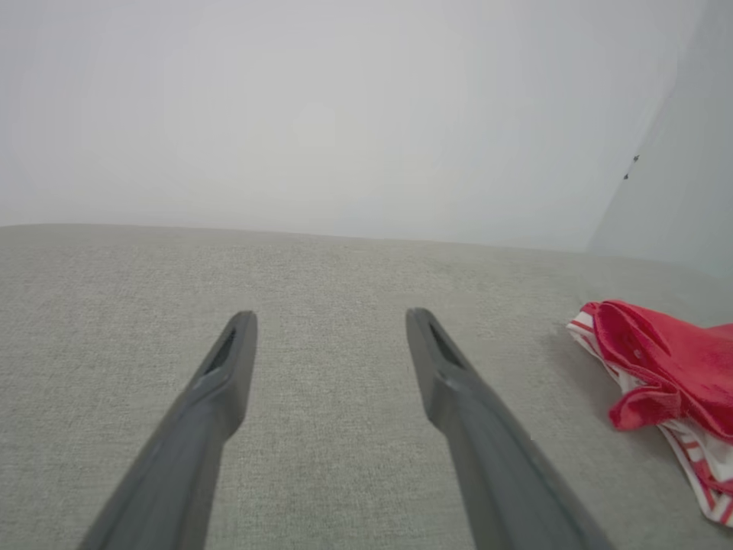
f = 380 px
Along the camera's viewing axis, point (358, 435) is 22.9 centimetres out.
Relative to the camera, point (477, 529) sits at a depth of 6.5 centimetres.
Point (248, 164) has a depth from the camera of 56.0 centimetres.
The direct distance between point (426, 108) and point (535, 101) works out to 18.9 centimetres.
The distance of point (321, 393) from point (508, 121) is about 57.0 centimetres.
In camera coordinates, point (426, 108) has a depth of 58.6 centimetres.
